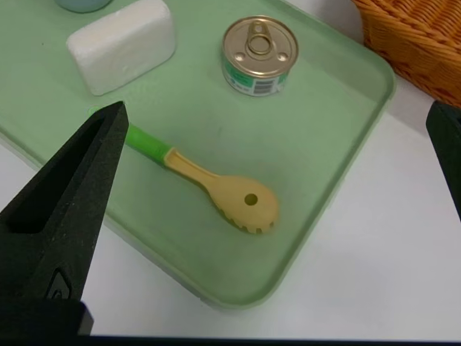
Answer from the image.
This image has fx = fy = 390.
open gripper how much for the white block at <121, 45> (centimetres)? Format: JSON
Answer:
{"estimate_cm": 8.3}
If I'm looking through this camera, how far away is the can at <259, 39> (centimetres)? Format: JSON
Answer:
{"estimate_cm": 34.4}
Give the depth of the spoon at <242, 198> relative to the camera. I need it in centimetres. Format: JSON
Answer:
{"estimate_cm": 29.3}
